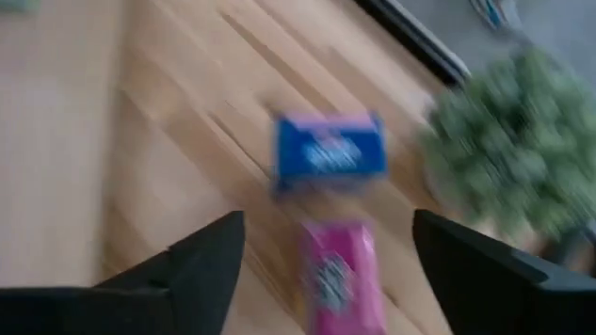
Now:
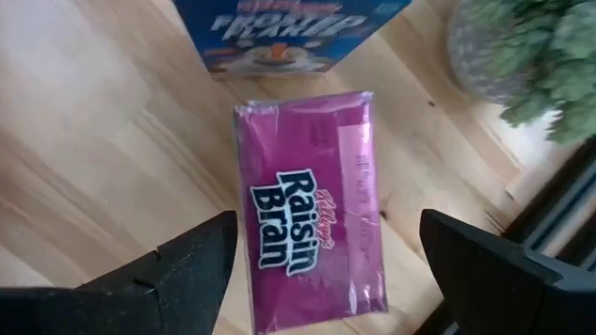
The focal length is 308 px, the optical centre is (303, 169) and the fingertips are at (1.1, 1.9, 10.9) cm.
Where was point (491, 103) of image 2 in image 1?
[453, 211]
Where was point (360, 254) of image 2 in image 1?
[368, 303]
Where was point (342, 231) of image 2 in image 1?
[358, 290]
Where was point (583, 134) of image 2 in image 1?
[519, 231]
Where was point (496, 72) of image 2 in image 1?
[451, 195]
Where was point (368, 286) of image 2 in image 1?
[375, 321]
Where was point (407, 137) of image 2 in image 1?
[402, 238]
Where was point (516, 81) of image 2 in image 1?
[462, 201]
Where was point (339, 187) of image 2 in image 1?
[356, 266]
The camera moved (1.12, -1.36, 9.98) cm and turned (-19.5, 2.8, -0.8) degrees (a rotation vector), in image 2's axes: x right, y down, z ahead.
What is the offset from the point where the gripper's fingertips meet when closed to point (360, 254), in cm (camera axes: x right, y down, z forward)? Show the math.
In image 1: (368, 303)
Lens distortion: small
Corrected for the turn = (368, 303) rotated by (19.5, -2.8, 0.8) degrees = (347, 191)
Parallax in y = 191 − 254 = -63 px
Pixels from centre = 191 − 169 = 22 px
Depth = (focal length × move down − pixels from centre × move ahead) / parallax = (308 × (-1.36) − 22 × 9.98) / (-63) = (-418.88 − 219.56) / (-63) = -638.44 / (-63) = 10.1 cm
Right of the camera = (x − centre x) × depth / focal length = (360 − 303) × 10.1 / 308 = 1.9 cm
Down from the camera = (y − centre y) × depth / focal length = (254 − 169) × 10.1 / 308 = 2.8 cm
Offset = (right, down, depth) − fingertips = (1.9, 2.8, 10.1) − (1.1, 1.9, 10.9) = (0.8, 0.9, -0.8) cm
Between the fingers? yes
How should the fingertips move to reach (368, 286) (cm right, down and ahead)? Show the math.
In image 1: (375, 321)
Lens distortion: small
Corrected for the turn = (375, 321) rotated by (19.5, -2.8, 0.8) degrees = (352, 205)
Parallax in y = 205 − 286 = -81 px
Pixels from centre = 205 − 169 = 36 px
Depth = (focal length × move down − pixels from centre × move ahead) / parallax = (308 × (-1.36) − 36 × 9.98) / (-81) = (-418.88 − 359.28) / (-81) = -778.16 / (-81) = 9.6 cm
Right of the camera = (x − centre x) × depth / focal length = (368 − 303) × 9.6 / 308 = 2.0 cm
Down from the camera = (y − centre y) × depth / focal length = (286 − 169) × 9.6 / 308 = 3.6 cm
Offset = (right, down, depth) − fingertips = (2.0, 3.6, 9.6) − (1.1, 1.9, 10.9) = (0.9, 1.7, -1.3) cm
Between the fingers? maybe
